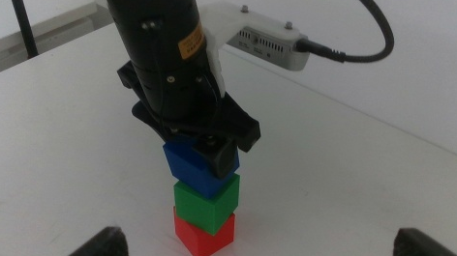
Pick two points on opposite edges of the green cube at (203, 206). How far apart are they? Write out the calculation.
True size ≈ 6.6 cm
Endpoints: (176, 211), (237, 202)
Size in the image = sqrt((237 - 176)^2 + (211 - 202)^2) = 62 px
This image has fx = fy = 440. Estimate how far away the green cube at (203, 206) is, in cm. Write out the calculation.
Distance from the camera = focal length * true size / size in the image = 440 * 6.6 / 62 = 46.8 cm
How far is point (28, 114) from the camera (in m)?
0.665
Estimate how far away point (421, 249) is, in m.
0.103
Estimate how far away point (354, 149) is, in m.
0.639
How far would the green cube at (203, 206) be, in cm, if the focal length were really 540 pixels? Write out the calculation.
Distance from the camera = focal length * true size / size in the image = 540 * 6.6 / 62 = 57.5 cm
